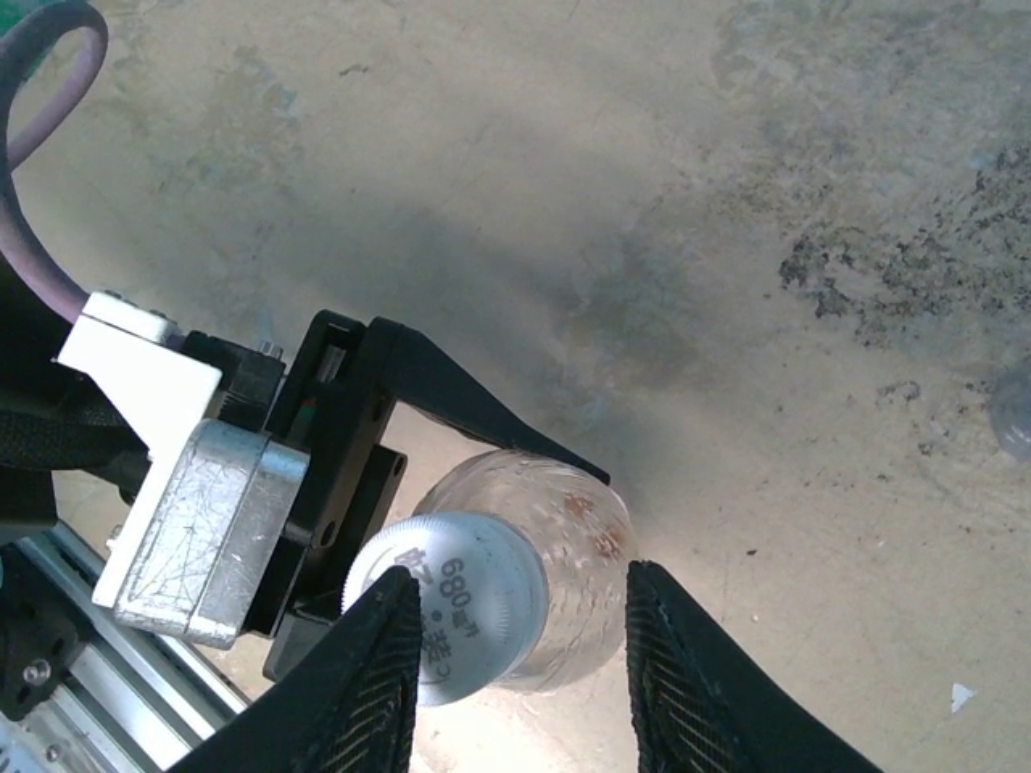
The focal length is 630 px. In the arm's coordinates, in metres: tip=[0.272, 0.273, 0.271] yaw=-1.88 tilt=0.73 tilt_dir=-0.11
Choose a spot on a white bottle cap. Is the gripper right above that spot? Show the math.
White bottle cap: at (469, 609)
Going straight down, the gripper lands at: (533, 593)
Error right in the picture ≈ -0.010 m
Error up in the picture ≈ -0.002 m
Picture right, in the arm's axes = (cos(yaw), sin(yaw)) = (cos(-1.88), sin(-1.88)) = (-0.304, -0.953)
Picture up, in the arm's axes = (-sin(yaw), cos(yaw)) = (0.953, -0.304)
Move = error right × picture right + error up × picture up = -0.010 × (-0.304, -0.953) + (-0.002) × (0.953, -0.304) = (0.001, 0.010) m
Target = tip + move = (0.272, 0.273) + (0.001, 0.010) = (0.273, 0.283) m
Distance to move = √(0.001² + 0.010²) = 0.010 m
Lined up (within 0.02 m)? 0.010 < 0.02, so yes
